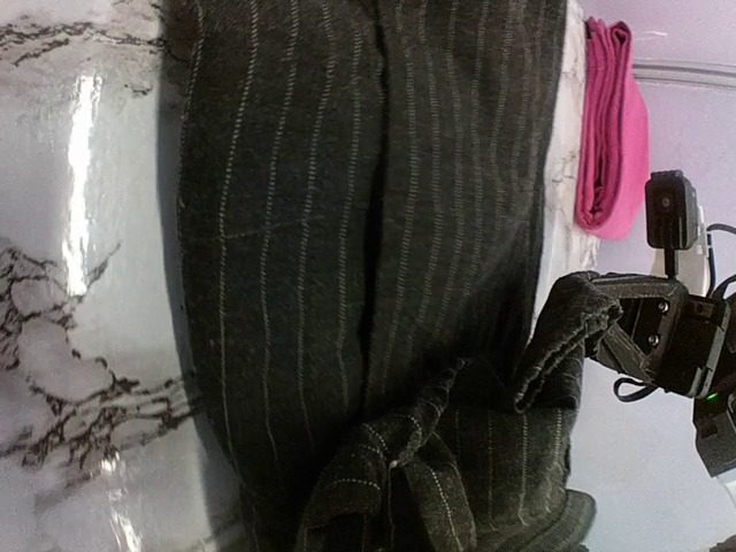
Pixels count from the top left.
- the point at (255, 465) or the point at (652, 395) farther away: The point at (652, 395)
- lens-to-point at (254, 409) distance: 4 in
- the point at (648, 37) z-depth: 15 in
